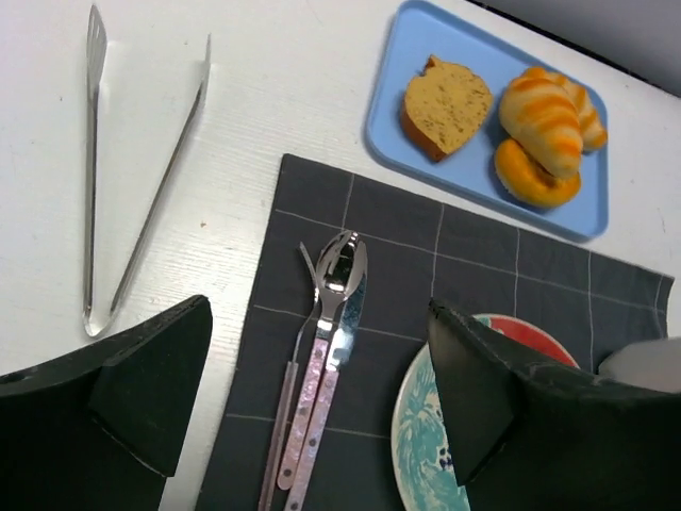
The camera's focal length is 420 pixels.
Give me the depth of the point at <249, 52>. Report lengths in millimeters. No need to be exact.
414 millimeters

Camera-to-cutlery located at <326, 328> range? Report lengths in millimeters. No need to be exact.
353 millimeters

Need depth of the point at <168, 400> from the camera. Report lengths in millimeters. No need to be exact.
114 millimeters

